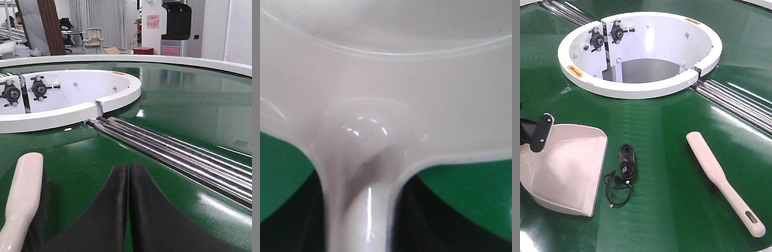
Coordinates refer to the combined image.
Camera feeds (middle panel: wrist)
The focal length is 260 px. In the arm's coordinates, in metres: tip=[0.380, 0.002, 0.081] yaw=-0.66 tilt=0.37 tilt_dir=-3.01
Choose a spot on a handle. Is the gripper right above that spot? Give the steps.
Handle: pixel (358, 210)
Going straight down, the gripper lands at: (361, 179)
Gap right in the picture ≈ 0.002 m
Gap up in the picture ≈ 0.002 m
Picture right, in the arm's axes = (cos(yaw), sin(yaw)) = (cos(-0.66), sin(-0.66)) = (0.790, -0.613)
Picture up, in the arm's axes = (-sin(yaw), cos(yaw)) = (0.613, 0.790)
Move = gap right · picture right + gap up · picture up = 0.002 · (0.790, -0.613) + 0.002 · (0.613, 0.790) = (0.003, 0.000) m
Target = tip + move = (0.380, 0.002) + (0.003, 0.000) = (0.383, 0.002) m
Length of the move = √(0.003² + 0.000²) = 0.003 m
Lined up (within 0.02 m)? 0.003 < 0.02, so yes
